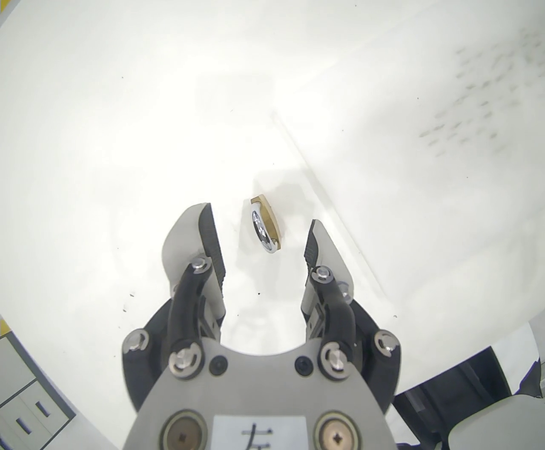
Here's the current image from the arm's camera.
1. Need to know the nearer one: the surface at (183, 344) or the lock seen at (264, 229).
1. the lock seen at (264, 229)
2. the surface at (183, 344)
2. the surface at (183, 344)
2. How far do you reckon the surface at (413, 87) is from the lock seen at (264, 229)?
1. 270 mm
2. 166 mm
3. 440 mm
2. 166 mm
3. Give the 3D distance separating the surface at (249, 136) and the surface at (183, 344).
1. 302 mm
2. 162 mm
2. 162 mm
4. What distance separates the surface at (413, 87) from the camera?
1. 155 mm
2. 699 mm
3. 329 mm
1. 155 mm
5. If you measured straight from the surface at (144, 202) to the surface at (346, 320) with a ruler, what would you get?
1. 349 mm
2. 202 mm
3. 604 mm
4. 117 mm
2. 202 mm
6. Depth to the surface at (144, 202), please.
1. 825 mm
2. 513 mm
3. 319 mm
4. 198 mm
4. 198 mm
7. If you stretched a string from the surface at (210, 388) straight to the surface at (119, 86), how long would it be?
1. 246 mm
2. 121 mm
1. 246 mm
